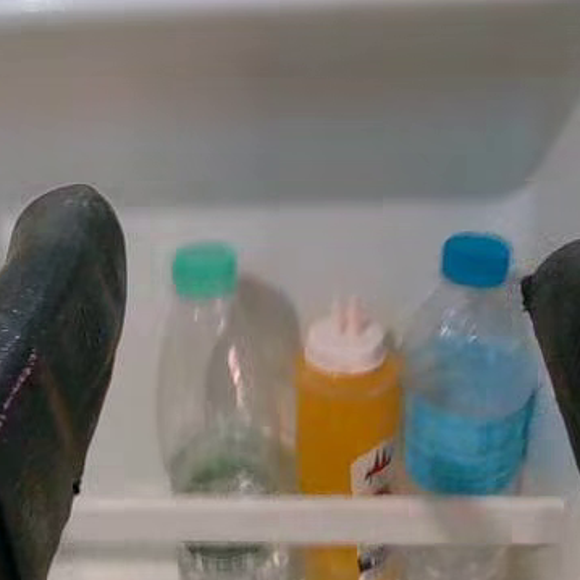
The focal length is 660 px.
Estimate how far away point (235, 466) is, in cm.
30.4
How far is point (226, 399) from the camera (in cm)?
30.8
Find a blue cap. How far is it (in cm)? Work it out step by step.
Pixel: (475, 259)
Edges: (443, 260), (509, 260)
Span in the image = 509 - 443 = 66 px
True span ≈ 2.5 cm
Distance from the camera = focal length × true span / span in the image = 660 × 2.5 / 66 = 25.0 cm
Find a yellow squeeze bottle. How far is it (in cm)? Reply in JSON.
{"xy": [349, 396], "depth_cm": 28.1}
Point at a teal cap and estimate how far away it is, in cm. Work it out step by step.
Pixel: (202, 265)
Edges: (172, 270), (236, 270)
Span in the image = 236 - 172 = 64 px
True span ≈ 2.8 cm
Distance from the camera = focal length × true span / span in the image = 660 × 2.8 / 64 = 28.9 cm
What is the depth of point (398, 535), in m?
0.284
